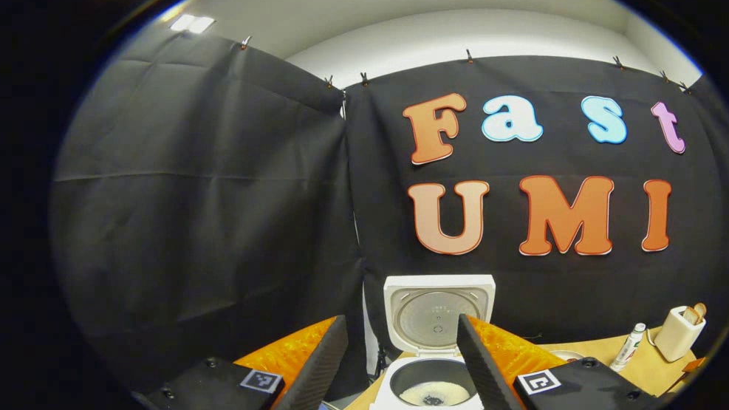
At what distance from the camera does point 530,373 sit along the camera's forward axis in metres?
0.05

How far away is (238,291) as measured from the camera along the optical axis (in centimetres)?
61.8

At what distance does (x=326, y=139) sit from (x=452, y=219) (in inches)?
27.65

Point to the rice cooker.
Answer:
(431, 405)

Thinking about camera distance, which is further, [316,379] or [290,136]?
[290,136]

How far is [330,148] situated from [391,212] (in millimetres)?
450

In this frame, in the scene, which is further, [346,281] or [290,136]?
[346,281]

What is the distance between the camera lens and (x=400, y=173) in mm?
1035

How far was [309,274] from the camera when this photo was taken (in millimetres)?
871

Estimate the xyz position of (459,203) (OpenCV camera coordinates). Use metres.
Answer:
(0.367, -0.010, 0.863)

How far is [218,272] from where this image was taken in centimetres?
57.8

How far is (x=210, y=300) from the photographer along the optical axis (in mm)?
529

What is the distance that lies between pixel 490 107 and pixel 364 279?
3.528 feet

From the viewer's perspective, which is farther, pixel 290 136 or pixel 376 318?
pixel 376 318

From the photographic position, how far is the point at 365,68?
119.0cm

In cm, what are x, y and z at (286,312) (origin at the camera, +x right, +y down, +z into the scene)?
(-29.6, 42.7, 74.4)

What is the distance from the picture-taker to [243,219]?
69.1cm

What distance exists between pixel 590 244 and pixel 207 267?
125.9cm
